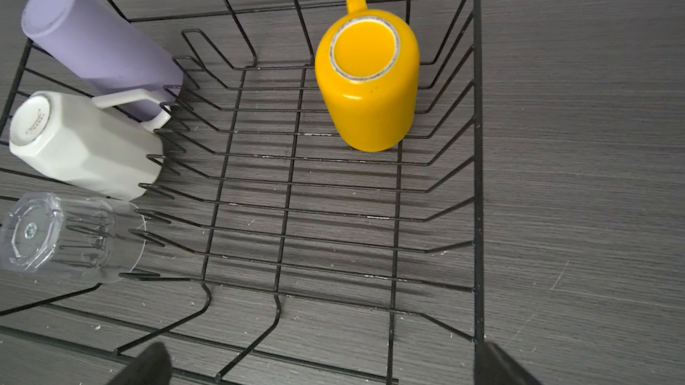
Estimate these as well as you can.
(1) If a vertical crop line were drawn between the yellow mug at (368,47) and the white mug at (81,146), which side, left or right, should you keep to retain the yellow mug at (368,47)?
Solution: Right.
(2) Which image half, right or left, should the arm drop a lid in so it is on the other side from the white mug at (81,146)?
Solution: Right.
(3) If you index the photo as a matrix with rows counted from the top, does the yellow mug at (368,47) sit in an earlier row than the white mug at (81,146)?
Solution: Yes.
